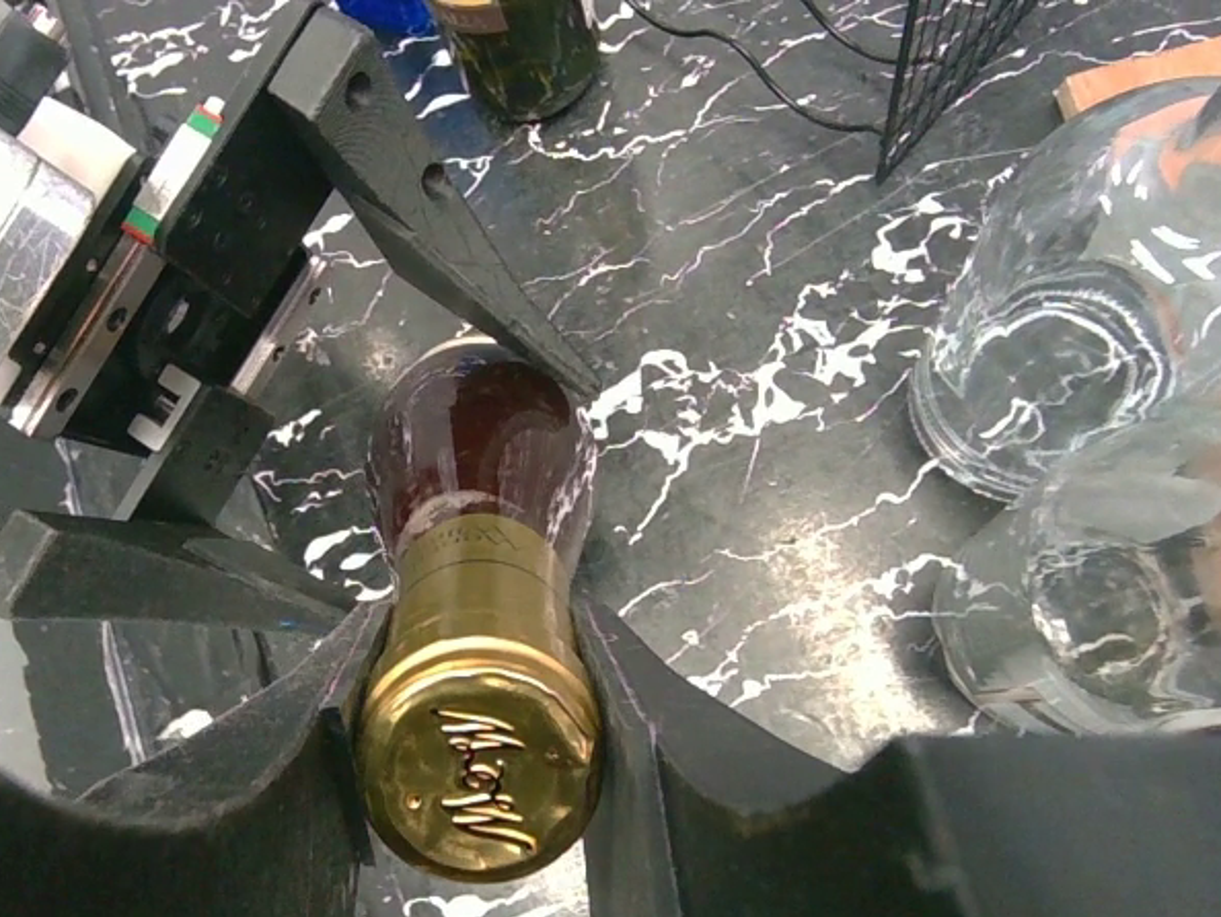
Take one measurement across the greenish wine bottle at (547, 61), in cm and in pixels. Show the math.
True size ≈ 6.9 cm
Endpoints: (459, 61), (597, 61)
Size in the image = 597 − 459 = 138 px
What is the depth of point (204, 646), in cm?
44.5
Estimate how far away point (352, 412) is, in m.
0.449
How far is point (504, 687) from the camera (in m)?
0.103
